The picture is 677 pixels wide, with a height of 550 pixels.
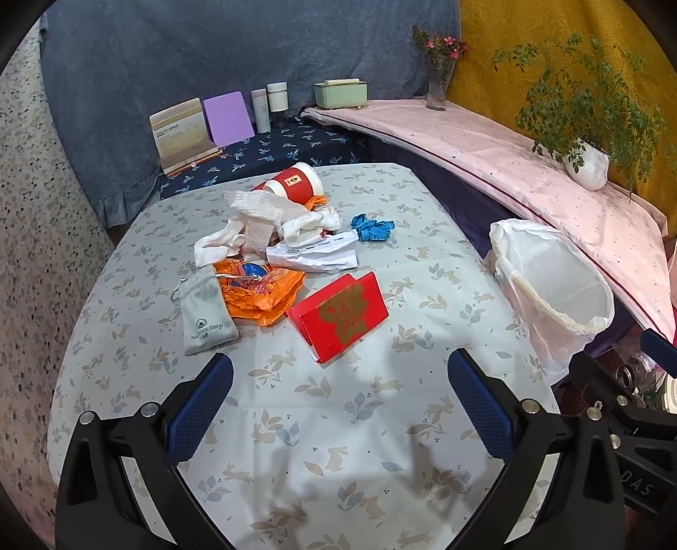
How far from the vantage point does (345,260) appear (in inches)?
12.79

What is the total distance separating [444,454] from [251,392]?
0.622 ft

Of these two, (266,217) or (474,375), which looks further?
(266,217)

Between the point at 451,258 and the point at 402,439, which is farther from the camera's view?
the point at 451,258

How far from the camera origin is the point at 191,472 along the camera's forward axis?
164 mm

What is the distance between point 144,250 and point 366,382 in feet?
1.493

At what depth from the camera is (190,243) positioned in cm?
40.0

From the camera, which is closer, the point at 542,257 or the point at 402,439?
the point at 402,439

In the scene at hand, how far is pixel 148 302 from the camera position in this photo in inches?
12.19

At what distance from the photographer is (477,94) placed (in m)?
0.898

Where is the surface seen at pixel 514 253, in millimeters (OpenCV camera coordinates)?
(311, -38, 390)

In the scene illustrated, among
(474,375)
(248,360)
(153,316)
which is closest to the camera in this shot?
(474,375)

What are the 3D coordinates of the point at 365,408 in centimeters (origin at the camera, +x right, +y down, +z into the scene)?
(2.5, 12.1, 21.7)

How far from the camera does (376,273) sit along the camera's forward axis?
0.329 m

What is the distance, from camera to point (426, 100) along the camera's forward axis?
1101 millimetres

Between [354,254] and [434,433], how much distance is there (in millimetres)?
244

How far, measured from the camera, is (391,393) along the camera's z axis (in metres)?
0.225

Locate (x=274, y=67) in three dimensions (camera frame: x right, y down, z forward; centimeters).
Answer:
(-25.4, -82.9, 79.2)

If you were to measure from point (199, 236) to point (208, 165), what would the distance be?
1.484 ft

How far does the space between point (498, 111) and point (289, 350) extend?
1.288 m

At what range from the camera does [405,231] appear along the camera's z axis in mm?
388

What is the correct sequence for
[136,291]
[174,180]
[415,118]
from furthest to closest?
[415,118], [174,180], [136,291]

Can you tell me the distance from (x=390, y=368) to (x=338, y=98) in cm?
98.0
